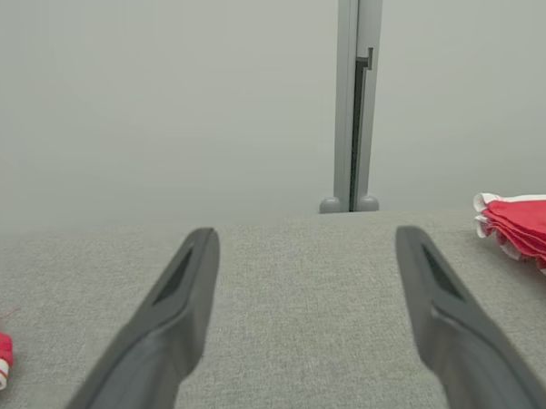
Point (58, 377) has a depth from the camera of 27.6 cm.
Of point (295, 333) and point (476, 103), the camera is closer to point (295, 333).
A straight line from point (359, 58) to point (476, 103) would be 23.0 cm long.
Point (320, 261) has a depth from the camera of 38.1 cm.
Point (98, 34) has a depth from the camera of 70.6 cm.
